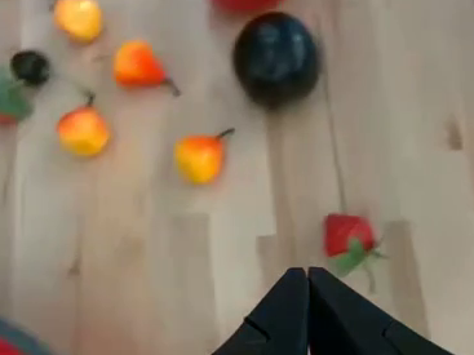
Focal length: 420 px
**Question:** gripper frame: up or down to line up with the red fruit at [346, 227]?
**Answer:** Down.

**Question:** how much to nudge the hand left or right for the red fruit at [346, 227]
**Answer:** Right by 3.2cm.

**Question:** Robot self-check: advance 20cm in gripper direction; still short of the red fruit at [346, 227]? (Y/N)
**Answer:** N.

